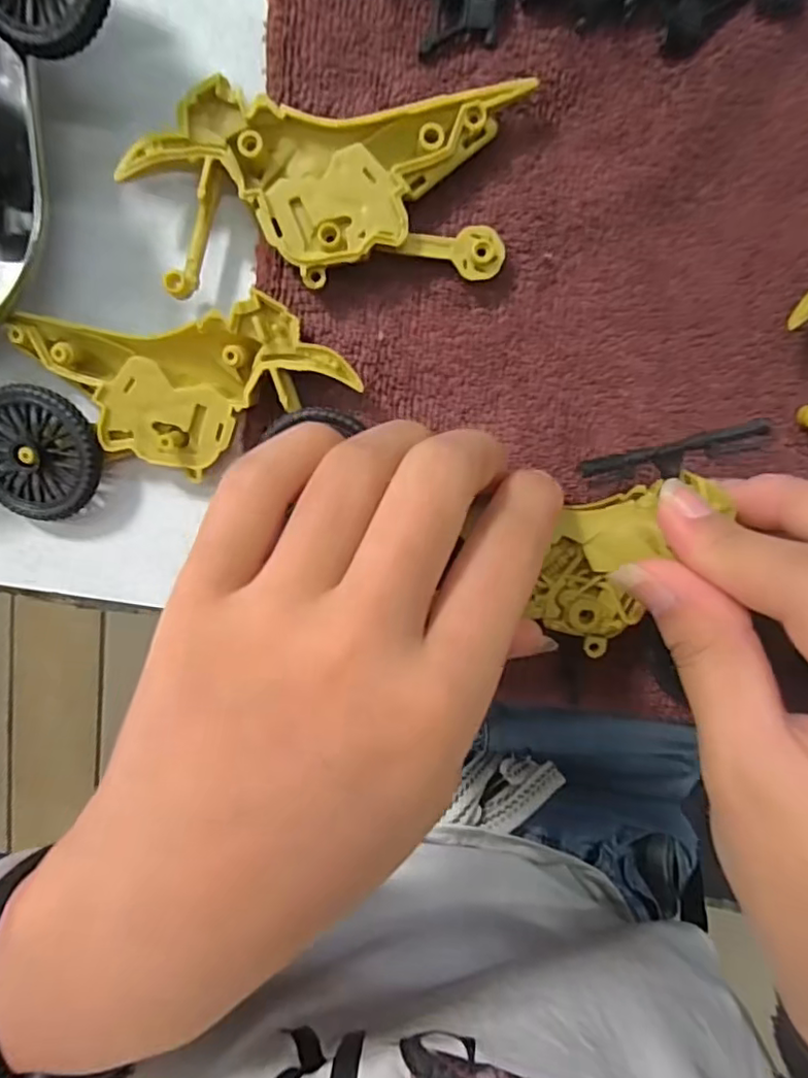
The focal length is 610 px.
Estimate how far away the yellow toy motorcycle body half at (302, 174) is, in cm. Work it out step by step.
Opposite edges: (115, 179), (538, 82)
Actual size ≈ 11.7 cm
Size in the image = √((538 − 115)² + (179 − 82)²) = 434 px
Distance from the camera = focal length × actual size ÷ size in the image = 610 × 11.7 ÷ 434 = 16.4 cm
